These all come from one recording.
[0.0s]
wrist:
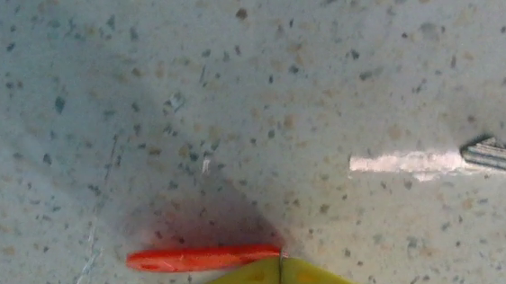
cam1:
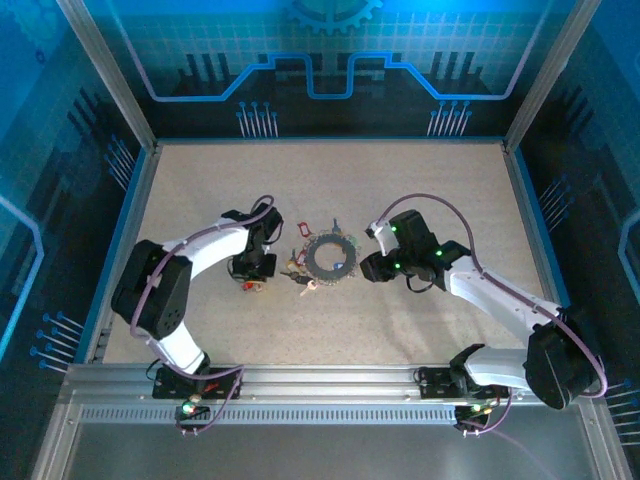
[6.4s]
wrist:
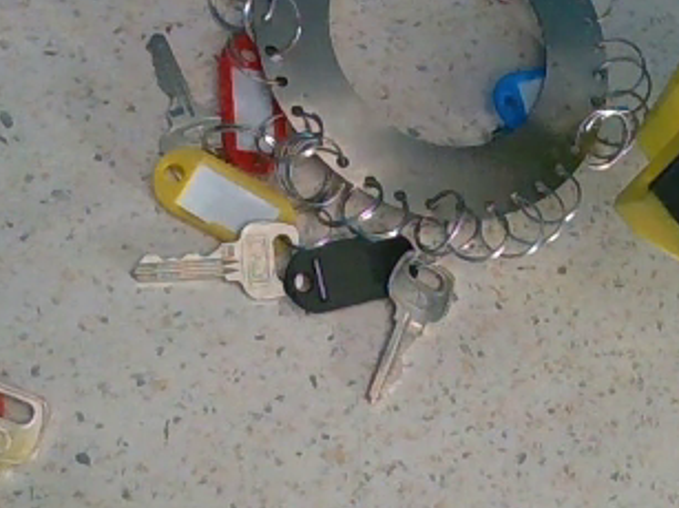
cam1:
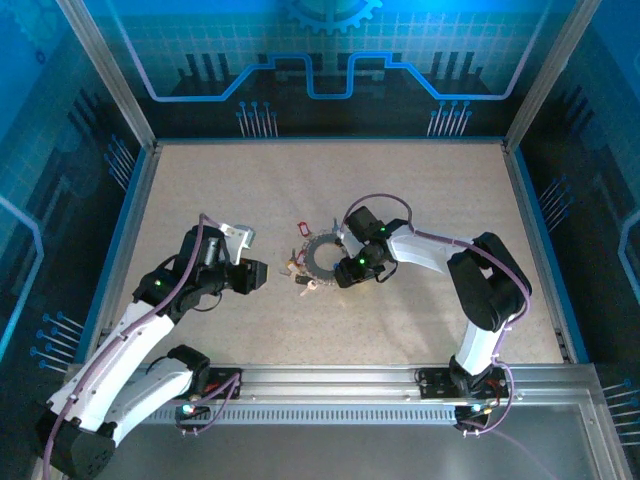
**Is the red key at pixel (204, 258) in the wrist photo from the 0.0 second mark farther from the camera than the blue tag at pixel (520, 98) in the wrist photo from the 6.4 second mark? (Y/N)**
N

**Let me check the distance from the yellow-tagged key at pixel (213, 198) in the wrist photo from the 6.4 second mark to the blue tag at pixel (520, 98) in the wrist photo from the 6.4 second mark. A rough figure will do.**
approximately 122 millimetres

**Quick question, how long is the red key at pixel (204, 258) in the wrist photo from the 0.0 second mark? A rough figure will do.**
approximately 51 millimetres

